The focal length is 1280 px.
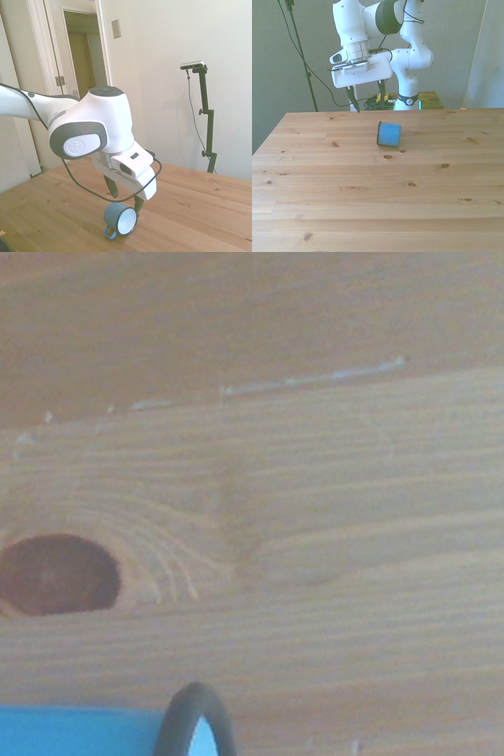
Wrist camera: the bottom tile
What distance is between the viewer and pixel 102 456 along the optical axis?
346 mm

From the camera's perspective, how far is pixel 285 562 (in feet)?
1.10

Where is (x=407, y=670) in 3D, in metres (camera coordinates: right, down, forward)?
(0.038, 0.041, 0.326)

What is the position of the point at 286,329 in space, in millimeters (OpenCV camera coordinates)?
(9, -48, 354)

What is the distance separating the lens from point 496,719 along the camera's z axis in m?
0.32

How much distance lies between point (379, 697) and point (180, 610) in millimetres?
54

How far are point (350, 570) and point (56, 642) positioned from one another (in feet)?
0.26

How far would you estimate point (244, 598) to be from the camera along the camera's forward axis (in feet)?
1.09

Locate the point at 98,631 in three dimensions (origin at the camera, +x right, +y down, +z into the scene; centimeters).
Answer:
(-4.0, 3.3, 33.1)

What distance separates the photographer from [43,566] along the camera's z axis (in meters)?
0.34

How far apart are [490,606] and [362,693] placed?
38 mm

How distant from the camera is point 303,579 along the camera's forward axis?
333mm

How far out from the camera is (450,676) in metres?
0.33

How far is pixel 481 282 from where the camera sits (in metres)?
0.36

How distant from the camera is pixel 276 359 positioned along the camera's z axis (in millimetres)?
352

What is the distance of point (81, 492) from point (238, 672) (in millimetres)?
64

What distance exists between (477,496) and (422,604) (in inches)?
1.26

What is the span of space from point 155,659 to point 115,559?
0.03m
